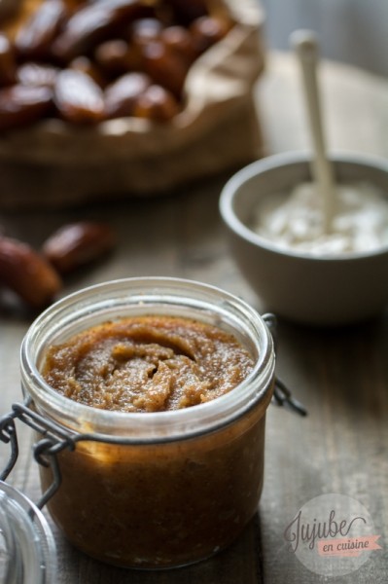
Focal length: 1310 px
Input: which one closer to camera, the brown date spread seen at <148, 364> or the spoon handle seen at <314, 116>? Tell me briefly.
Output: Going with the brown date spread.
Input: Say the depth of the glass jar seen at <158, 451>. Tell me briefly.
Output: 461 mm from the camera.
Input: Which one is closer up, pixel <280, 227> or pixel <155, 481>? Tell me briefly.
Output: Going with pixel <155, 481>.
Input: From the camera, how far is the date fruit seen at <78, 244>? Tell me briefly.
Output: The depth is 696 mm.
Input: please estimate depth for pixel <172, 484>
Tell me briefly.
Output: About 469 mm.
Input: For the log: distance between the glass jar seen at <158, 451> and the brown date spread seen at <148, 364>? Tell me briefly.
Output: approx 55 mm
